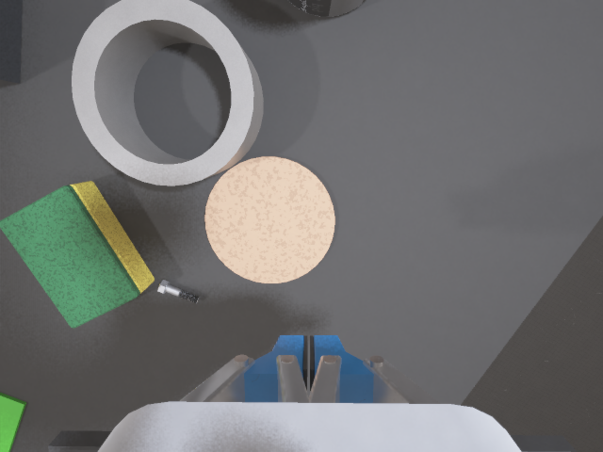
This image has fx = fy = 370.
Question: Looking at this photo, is the sponge @ (x=78, y=252) farther from the camera than the point at (x=441, y=325)?
Answer: No

Question: Looking at this photo, is the point at (x=58, y=45) farther from the camera than the point at (x=142, y=313)?
Answer: No

Question: Looking at this photo, is the point at (x=217, y=362) farther from the camera than the point at (x=574, y=126)?
Answer: Yes

Question: How far is the bolt @ (x=176, y=292) from me, looking through this camera? Tell me briefly.
Answer: Estimated at 27 cm.

Question: If I'm looking through this camera, how far away is the coaster @ (x=269, y=219)? Tell me briefly.
Answer: The depth is 26 cm.

